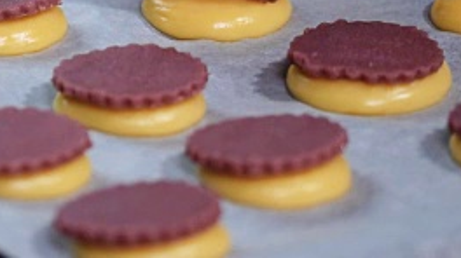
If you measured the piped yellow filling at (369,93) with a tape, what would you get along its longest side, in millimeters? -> Around 51 mm.
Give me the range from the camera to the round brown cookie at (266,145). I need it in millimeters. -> Around 777 mm.
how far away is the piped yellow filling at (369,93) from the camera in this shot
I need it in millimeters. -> Around 836 mm.
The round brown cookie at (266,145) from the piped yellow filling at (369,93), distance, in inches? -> Around 2.8 in.
